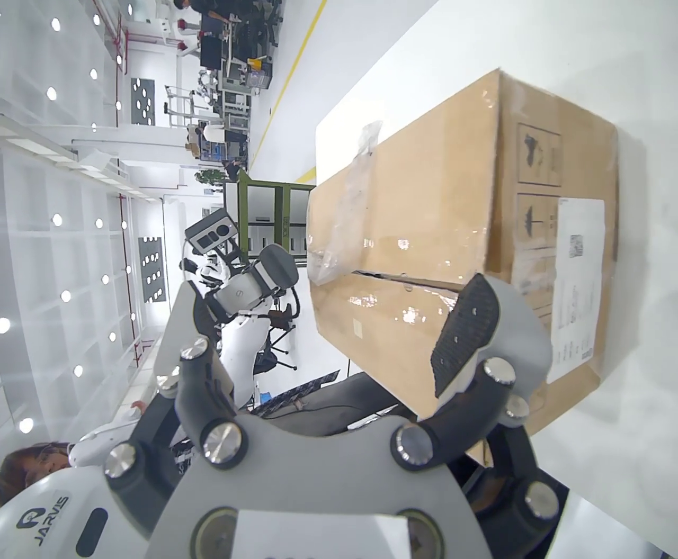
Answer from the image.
From the spot at column 571, row 471 to the box seen at column 424, row 222 it is 311 mm.
From the lens, the spot at column 87, row 442 is about 462 mm away.
The segment joining the spot at column 294, row 241 and the spot at column 535, row 378 has a length of 2222 mm.
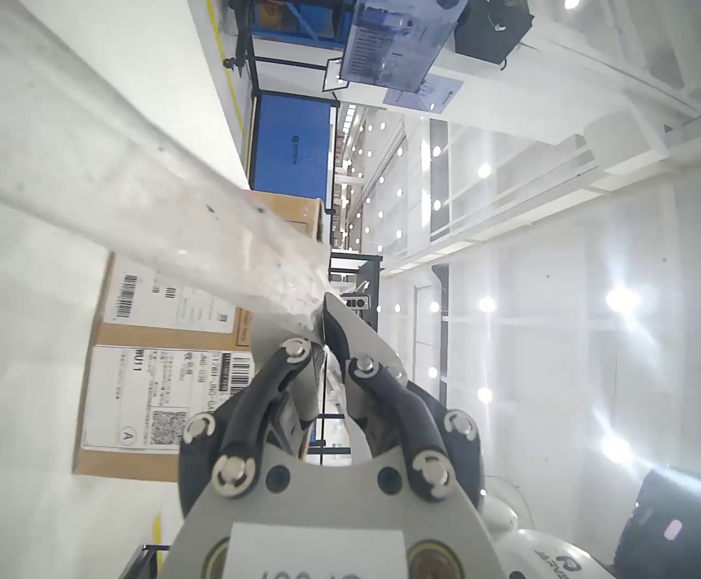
From the spot at column 608, row 209 to the spot at column 496, row 209 it is 1526 mm.
From the lens, the spot at column 526, row 222 is about 4340 mm away.
The segment joining the spot at column 145, row 346 and the spot at column 465, row 67 has a length of 3863 mm.
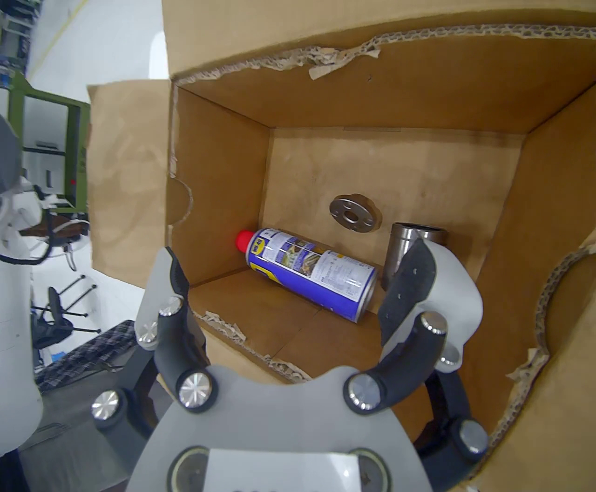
From the red cap seen at column 243, row 239 to the spray can seen at column 311, row 274 it is 128 mm.
From the lens, the red cap seen at column 243, row 239 is about 329 mm away.
The segment joining the spot at column 371, row 100 and the cardboard box seen at column 419, row 92 has a length of 39 mm.
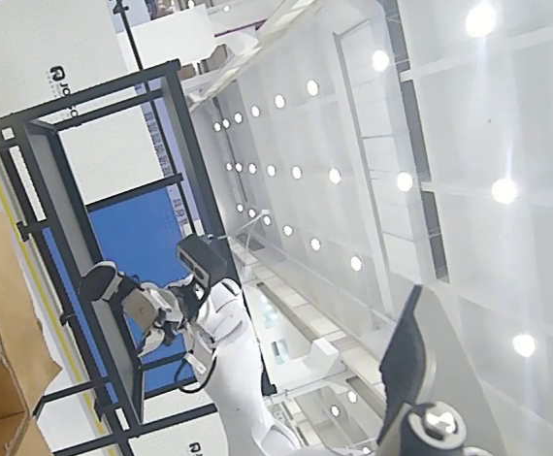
From the spot at column 5, row 302 to the spot at column 276, row 210 it is 6998 mm.
From the lens, the spot at column 211, row 455 is about 3233 mm away.
The segment joining the spot at column 403, row 123 and the spot at column 326, row 220 has a length of 1883 mm.
